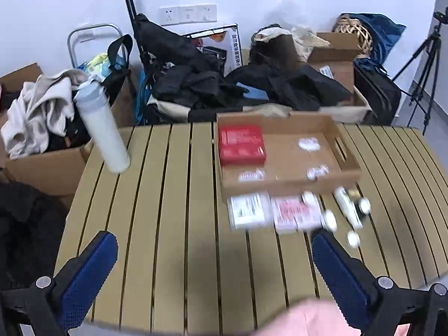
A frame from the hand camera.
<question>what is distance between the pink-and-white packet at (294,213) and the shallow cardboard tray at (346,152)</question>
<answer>My estimate is 0.209 m.</answer>
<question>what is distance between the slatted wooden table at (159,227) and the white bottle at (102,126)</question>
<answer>My estimate is 0.235 m.</answer>
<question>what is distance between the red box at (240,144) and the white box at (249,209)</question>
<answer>My estimate is 0.169 m.</answer>
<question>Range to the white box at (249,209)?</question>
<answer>Roughly 0.412 m.</answer>
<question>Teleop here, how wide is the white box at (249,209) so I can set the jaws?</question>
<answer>Roughly 0.079 m.</answer>
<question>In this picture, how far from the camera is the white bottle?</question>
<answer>I'd estimate 0.428 m.</answer>
